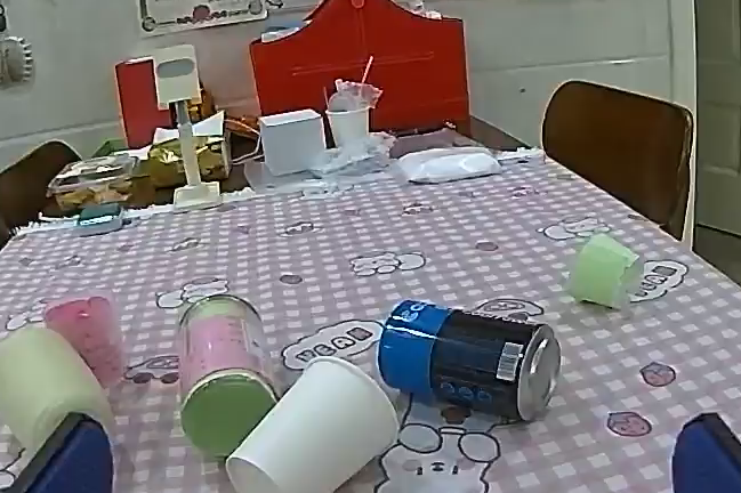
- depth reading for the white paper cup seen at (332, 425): 15.2in
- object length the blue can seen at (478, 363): 4.8in
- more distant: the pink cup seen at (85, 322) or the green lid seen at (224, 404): the pink cup
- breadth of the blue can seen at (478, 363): 2.3in
